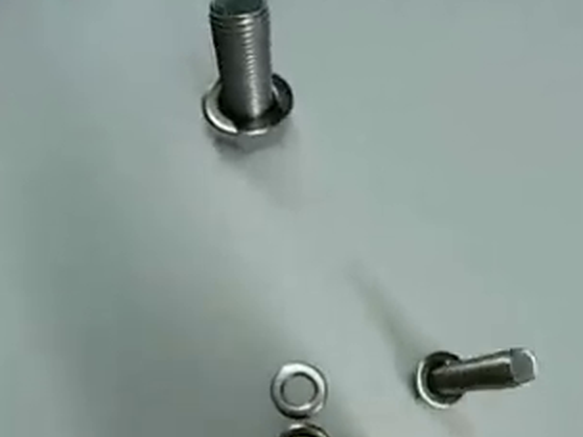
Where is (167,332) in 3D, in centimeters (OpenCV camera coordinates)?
(-4.5, 4.0, 13.7)

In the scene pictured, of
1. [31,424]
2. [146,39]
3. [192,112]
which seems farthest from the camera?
[146,39]

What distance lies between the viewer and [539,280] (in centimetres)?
14.8

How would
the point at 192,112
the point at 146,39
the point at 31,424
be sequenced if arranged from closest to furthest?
the point at 31,424
the point at 192,112
the point at 146,39

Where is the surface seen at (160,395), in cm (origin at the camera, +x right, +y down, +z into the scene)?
(-4.7, 6.1, 12.7)

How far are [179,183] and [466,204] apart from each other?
0.394 feet

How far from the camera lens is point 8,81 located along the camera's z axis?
7.76 inches

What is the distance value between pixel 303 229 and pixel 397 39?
128mm

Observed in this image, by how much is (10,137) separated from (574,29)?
0.383 metres

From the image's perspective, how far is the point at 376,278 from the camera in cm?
14.7

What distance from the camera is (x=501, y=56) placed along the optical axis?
0.206m

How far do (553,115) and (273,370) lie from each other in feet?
0.651

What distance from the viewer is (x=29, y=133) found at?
178 millimetres

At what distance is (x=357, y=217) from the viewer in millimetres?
157

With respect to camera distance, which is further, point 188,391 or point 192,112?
point 192,112

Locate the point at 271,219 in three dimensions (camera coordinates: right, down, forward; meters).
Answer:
(-0.008, 0.000, 0.156)

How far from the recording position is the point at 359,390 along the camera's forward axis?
0.426ft

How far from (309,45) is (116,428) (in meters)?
0.196

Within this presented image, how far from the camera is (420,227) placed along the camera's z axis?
156mm

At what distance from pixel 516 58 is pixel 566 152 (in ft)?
0.226

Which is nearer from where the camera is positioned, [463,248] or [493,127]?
[463,248]

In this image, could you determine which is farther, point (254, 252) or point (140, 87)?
point (140, 87)

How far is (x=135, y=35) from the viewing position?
205mm
